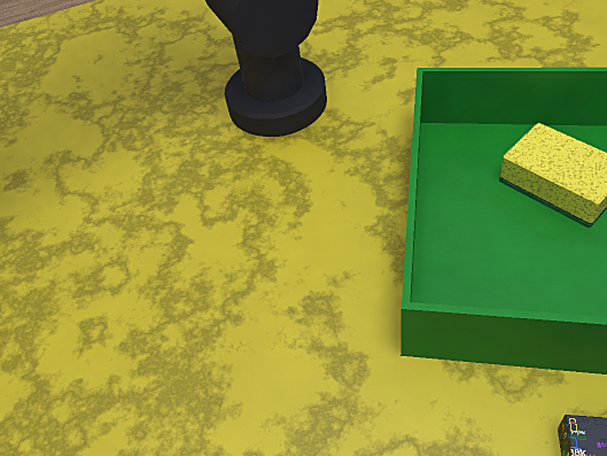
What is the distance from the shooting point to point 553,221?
57.1cm

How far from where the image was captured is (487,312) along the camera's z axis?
0.437 m

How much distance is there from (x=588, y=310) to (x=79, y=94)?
2.196 ft

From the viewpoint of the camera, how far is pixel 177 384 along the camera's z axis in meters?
0.514

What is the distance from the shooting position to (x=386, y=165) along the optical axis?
2.127 ft

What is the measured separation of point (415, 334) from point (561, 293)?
14.7cm

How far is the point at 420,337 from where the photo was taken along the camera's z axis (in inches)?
18.73

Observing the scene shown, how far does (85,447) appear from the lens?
1.601ft

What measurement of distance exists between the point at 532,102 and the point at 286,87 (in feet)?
0.891

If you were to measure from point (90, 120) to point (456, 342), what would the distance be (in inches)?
21.36

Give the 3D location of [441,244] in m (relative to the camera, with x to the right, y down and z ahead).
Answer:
(0.132, 0.015, 0.570)

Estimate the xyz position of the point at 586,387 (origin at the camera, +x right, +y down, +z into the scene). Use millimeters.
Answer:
(222, 125, 470)

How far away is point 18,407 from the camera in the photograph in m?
0.518

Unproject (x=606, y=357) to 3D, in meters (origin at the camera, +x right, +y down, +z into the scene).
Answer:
(0.231, 0.099, 0.455)

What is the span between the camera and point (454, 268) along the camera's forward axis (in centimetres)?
55.1

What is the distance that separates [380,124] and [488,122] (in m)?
0.121

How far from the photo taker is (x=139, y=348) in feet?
1.772
